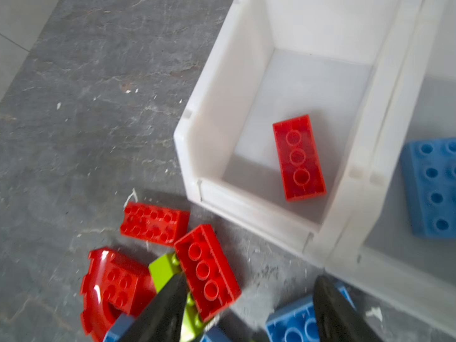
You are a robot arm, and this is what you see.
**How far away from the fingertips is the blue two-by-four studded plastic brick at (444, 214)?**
5.4 in

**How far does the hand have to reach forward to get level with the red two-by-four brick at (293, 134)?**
4.2 in

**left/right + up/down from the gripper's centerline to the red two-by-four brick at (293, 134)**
1.5 in to the right, 1.1 in up

